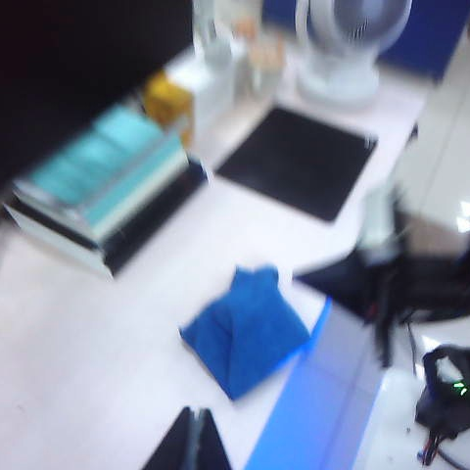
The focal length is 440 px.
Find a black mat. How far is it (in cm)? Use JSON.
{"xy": [296, 162], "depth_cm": 95.8}
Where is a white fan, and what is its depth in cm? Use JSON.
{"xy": [339, 48], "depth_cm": 98.5}
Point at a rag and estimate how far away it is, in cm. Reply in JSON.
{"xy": [246, 334], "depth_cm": 62.4}
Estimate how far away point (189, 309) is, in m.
0.71
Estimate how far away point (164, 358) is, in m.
0.65
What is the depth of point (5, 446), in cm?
56.3
